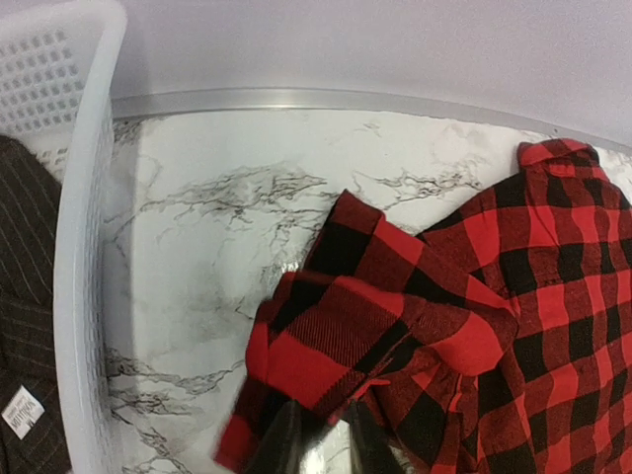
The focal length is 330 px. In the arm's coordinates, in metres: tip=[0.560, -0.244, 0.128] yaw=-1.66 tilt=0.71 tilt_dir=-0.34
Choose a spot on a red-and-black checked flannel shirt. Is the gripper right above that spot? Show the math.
Red-and-black checked flannel shirt: pixel (479, 330)
Going straight down, the gripper lands at: (288, 370)
Offset right in the picture ≈ 0.110 m
Offset up in the picture ≈ 0.022 m
Picture right, in the arm's axes = (cos(yaw), sin(yaw)) = (cos(-1.66), sin(-1.66)) = (-0.089, -0.996)
Picture up, in the arm's axes = (-sin(yaw), cos(yaw)) = (0.996, -0.089)
Move = offset right · picture right + offset up · picture up = 0.110 · (-0.089, -0.996) + 0.022 · (0.996, -0.089) = (0.012, -0.112) m
Target = tip + move = (0.560, -0.244) + (0.012, -0.112) = (0.572, -0.356) m
Length of the move = √(0.012² + (-0.112)²) = 0.113 m
Lined up (within 0.02 m)? 0.113 ≥ 0.02, so no
